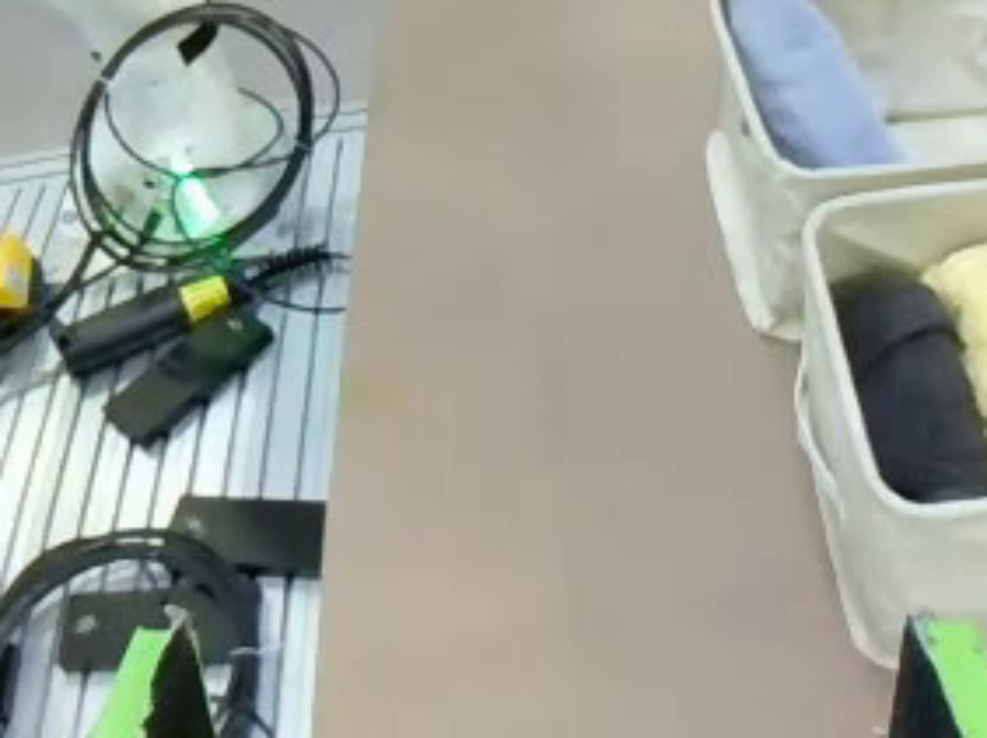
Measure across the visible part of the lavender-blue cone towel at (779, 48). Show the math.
True size ≈ 6.4 cm
Endpoints: (744, 69), (829, 21)
Size in pixels = √((829 - 744)² + (69 - 21)²) = 98 px
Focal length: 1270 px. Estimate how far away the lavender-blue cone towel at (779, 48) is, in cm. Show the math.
Depth = focal length × true size / size in pixels = 1270 × 6.4 / 98 = 82.9 cm
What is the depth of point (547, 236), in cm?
89.2
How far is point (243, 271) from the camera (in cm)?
110.2
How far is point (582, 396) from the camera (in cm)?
78.0
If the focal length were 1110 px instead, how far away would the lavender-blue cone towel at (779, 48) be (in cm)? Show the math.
Depth = focal length × true size / size in pixels = 1110 × 6.4 / 98 = 72.5 cm
